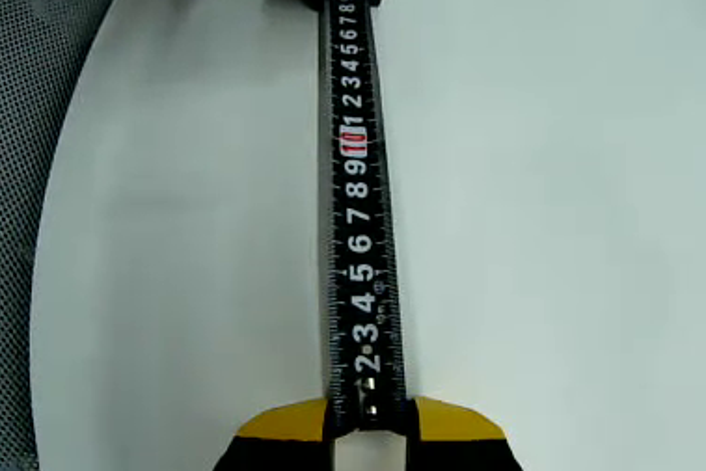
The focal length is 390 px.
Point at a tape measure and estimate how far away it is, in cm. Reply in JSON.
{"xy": [369, 395], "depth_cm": 10.6}
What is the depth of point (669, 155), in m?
0.156
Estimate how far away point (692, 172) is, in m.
0.152
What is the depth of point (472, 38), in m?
0.180
